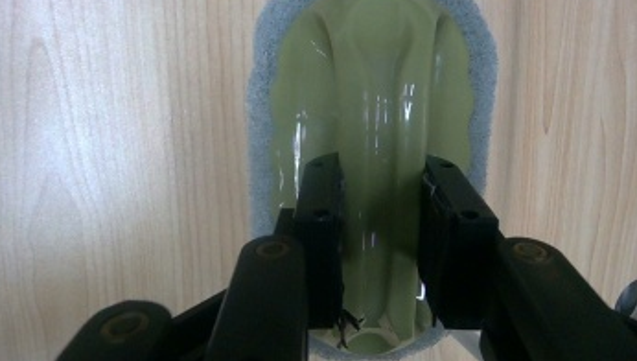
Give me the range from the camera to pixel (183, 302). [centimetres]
21.7
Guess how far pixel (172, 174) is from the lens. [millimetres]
204
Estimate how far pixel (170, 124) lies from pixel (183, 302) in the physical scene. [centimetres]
9.4
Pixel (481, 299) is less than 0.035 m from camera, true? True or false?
False.
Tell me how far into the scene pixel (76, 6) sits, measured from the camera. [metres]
0.182
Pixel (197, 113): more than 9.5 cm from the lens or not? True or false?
True.
